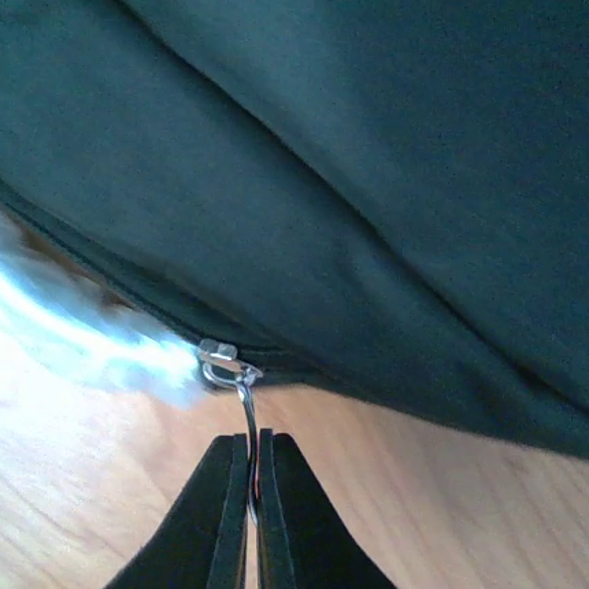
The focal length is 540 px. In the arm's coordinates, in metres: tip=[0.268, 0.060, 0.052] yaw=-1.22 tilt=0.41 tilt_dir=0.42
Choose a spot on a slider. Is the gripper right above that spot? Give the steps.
Slider: pixel (219, 359)
Spot straight below the gripper: (258, 399)
Gap right in the image ~ -0.009 m
Gap up in the image ~ 0.010 m
Image right, in the arm's axes = (cos(yaw), sin(yaw)) = (cos(-1.22), sin(-1.22)) = (0.344, -0.939)
Image up, in the arm's axes = (-sin(yaw), cos(yaw)) = (0.939, 0.344)
Move = gap right * image right + gap up * image up = -0.009 * (0.344, -0.939) + 0.010 * (0.939, 0.344) = (0.006, 0.012) m
Goal = tip + move = (0.268, 0.060) + (0.006, 0.012) = (0.274, 0.072) m
Distance to move = sqrt(0.006**2 + 0.012**2) = 0.013 m
Lined up (within 0.02 m)? 0.013 < 0.02, so yes
